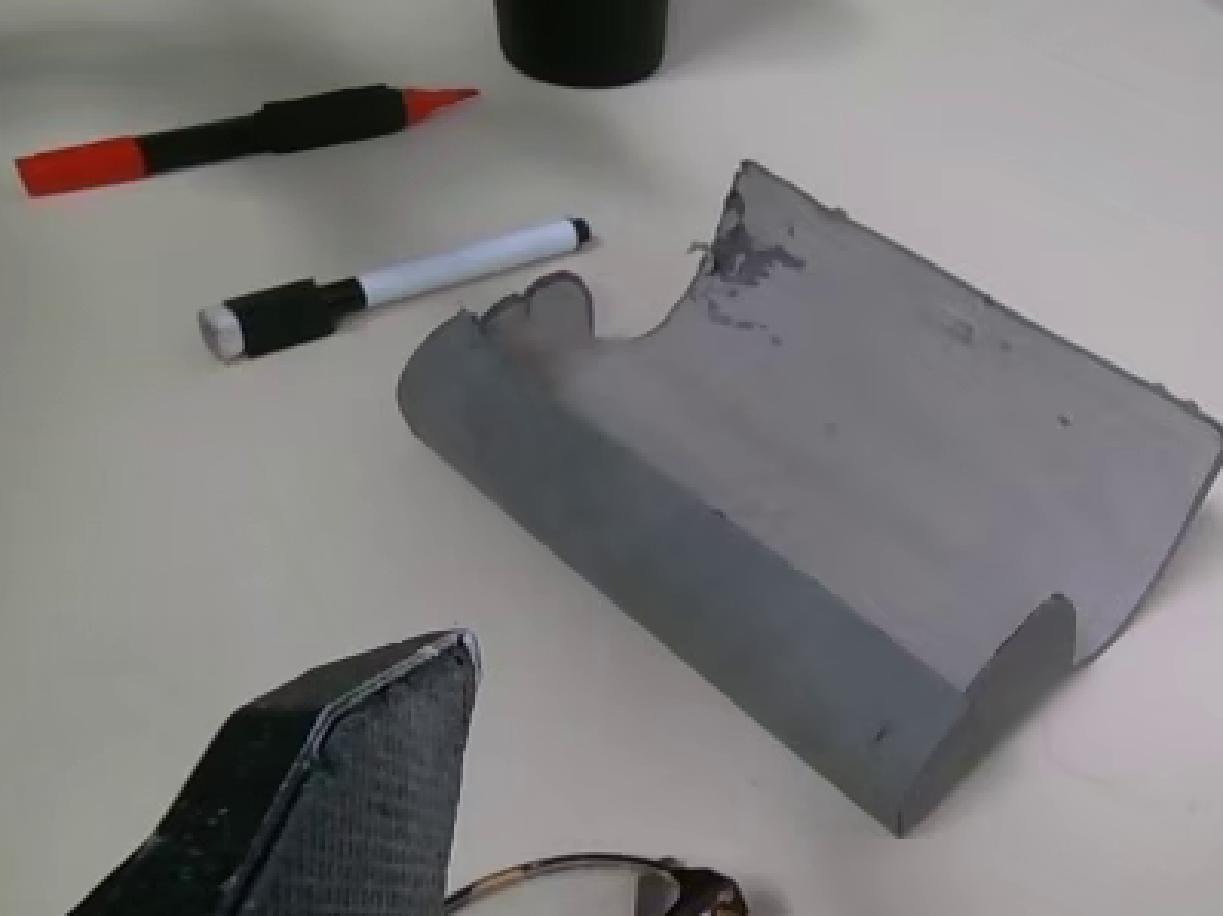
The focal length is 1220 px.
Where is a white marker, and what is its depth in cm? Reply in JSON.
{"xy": [252, 326], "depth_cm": 29.7}
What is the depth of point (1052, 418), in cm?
28.5
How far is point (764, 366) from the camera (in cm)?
32.0
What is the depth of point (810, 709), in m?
0.229
